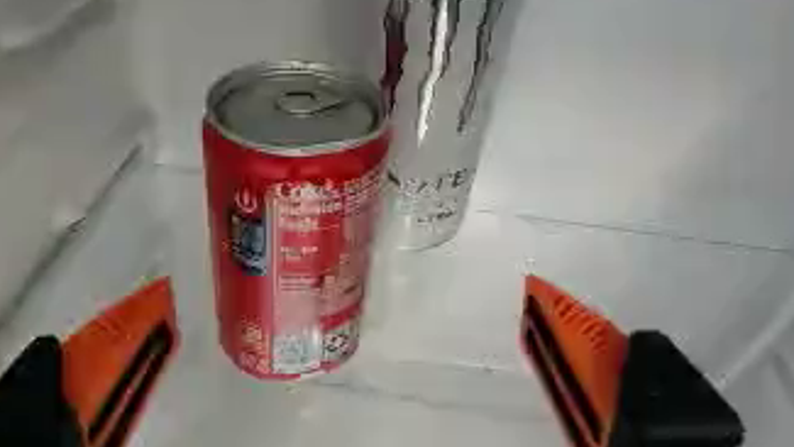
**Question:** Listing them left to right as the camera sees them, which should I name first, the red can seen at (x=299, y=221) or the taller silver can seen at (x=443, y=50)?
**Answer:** the red can

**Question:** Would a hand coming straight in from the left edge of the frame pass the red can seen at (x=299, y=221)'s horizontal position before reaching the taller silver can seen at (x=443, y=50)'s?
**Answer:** yes

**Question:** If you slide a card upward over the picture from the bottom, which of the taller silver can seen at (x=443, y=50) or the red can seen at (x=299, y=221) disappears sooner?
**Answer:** the red can

